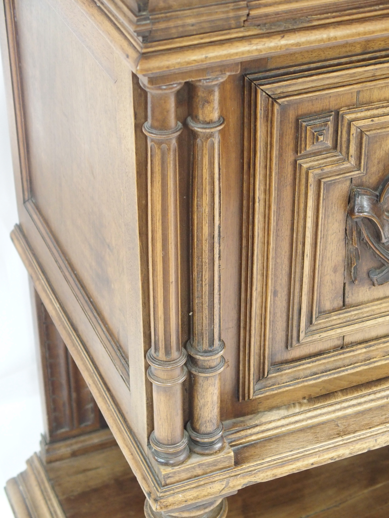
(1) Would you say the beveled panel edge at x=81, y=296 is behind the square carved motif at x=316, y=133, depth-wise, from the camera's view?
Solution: Yes.
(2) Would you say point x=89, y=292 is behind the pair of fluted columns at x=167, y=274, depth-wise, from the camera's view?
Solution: Yes.
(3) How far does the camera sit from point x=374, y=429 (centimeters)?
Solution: Somewhere near 159.6 cm.
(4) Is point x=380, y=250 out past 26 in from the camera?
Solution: Yes.
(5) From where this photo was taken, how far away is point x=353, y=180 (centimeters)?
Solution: Roughly 146.4 cm.
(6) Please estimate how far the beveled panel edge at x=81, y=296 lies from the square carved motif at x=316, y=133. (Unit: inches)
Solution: 19.6 in or so.
